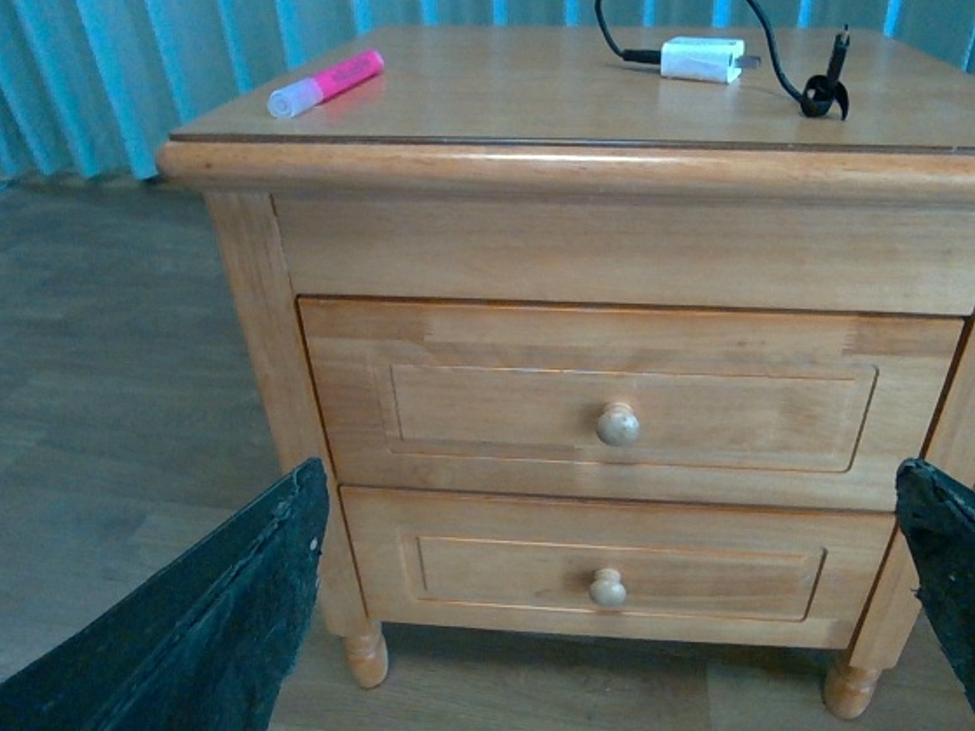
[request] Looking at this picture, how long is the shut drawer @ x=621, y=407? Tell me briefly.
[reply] 362 mm.
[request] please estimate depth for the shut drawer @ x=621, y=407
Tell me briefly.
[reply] Close to 405 mm.
